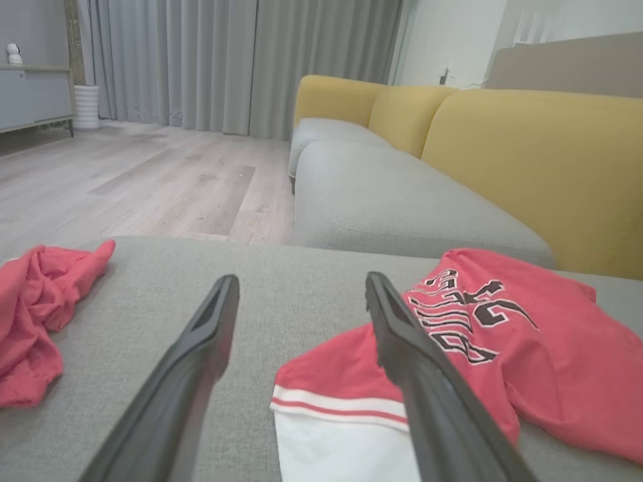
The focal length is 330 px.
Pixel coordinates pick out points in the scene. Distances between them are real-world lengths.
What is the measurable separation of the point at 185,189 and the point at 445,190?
4.425ft

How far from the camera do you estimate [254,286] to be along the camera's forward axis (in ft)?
1.177

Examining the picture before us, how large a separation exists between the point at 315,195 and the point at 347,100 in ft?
7.154

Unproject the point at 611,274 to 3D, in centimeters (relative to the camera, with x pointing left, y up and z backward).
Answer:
(-62.2, -7.3, -71.9)

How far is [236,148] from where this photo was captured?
2.933 m

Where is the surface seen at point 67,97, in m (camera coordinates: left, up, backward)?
(1.930, 1.099, -2.349)

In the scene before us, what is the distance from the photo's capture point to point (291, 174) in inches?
73.60

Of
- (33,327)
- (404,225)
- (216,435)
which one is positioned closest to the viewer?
(216,435)

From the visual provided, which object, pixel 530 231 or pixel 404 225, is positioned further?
pixel 530 231

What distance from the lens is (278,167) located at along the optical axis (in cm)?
253.6

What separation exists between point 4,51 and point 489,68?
3178mm

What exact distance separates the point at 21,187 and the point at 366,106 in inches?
95.69

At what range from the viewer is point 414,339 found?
0.077m

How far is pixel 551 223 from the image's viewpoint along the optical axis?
2.767 ft

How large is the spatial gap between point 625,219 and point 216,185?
1.755 metres

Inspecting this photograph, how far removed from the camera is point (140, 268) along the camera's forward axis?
0.368 metres

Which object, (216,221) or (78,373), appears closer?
(78,373)

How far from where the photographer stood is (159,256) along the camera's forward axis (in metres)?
0.402

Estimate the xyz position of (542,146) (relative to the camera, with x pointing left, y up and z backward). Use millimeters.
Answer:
(-600, 256, -927)

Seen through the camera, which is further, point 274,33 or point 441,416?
point 274,33

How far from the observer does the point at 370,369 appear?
24.0cm

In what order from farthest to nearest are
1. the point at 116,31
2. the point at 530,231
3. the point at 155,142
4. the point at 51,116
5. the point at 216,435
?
the point at 116,31 → the point at 155,142 → the point at 51,116 → the point at 530,231 → the point at 216,435

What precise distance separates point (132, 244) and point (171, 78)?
3673mm
